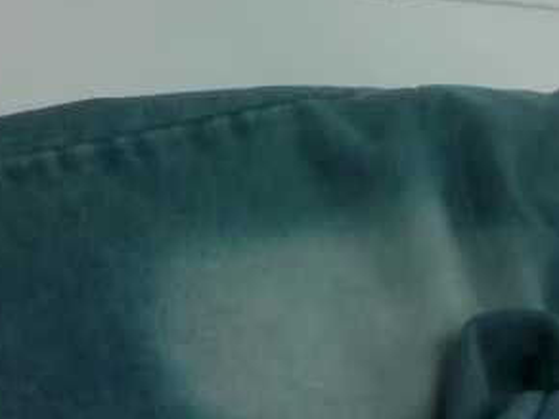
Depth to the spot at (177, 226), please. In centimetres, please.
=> 36.9 cm.
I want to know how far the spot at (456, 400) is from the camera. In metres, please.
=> 0.347 m.
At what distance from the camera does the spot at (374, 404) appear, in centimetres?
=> 35.3 cm.
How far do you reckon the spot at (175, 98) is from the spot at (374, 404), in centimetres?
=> 13.4 cm.
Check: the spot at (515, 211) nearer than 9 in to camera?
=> No.
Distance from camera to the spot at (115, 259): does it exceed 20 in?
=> No.
